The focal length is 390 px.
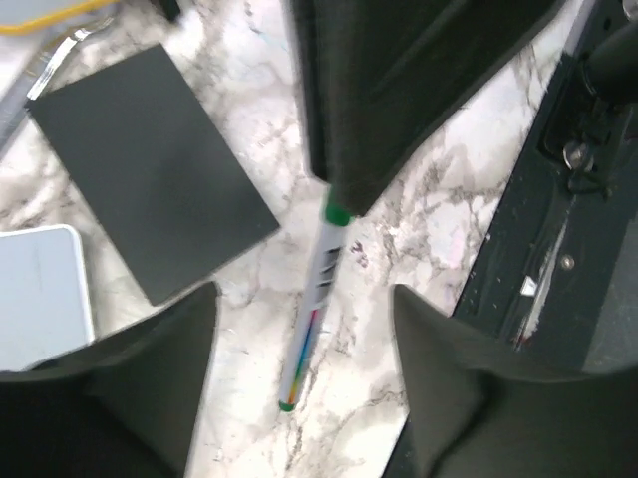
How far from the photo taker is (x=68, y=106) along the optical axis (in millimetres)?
257

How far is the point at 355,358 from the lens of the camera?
29.5cm

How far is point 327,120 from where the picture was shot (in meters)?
0.110

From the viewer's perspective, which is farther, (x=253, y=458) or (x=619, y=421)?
(x=253, y=458)

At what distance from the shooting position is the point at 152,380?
0.297ft

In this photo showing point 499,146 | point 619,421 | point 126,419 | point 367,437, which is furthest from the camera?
point 499,146

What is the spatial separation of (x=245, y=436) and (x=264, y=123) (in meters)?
0.233

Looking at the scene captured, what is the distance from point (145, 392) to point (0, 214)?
0.843ft

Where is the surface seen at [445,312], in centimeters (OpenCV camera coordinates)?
(9.9, 5.5, 31.4)

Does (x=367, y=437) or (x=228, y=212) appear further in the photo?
(x=367, y=437)

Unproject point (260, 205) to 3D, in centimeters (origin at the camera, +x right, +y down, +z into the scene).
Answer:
(-4.3, -2.7, 27.2)

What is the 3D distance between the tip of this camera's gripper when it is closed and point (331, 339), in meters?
0.155

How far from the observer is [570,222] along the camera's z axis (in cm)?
34.5

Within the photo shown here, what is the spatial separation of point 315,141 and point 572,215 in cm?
31.7

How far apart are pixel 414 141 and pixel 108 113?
9.10 inches

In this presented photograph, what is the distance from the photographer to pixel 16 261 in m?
0.241

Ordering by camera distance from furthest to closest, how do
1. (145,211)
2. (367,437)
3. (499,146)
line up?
(499,146)
(367,437)
(145,211)

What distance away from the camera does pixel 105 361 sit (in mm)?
76

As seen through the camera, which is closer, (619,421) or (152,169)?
(619,421)

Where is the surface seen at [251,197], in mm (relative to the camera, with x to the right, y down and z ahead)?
(-49, -32, 272)

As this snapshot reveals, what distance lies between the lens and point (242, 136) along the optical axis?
0.303 meters

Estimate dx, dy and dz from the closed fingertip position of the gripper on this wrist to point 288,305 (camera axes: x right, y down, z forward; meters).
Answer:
(-0.018, 0.027, 0.142)

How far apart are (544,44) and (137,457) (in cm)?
45.1

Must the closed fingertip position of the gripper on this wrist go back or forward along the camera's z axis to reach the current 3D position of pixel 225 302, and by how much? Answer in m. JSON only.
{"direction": "forward", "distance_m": 0.134}

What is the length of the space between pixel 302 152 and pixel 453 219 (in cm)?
13.6

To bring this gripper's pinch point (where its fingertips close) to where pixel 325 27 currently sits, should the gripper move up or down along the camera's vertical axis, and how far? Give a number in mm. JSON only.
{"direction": "up", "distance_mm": 70}

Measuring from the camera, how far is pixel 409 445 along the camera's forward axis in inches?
11.55
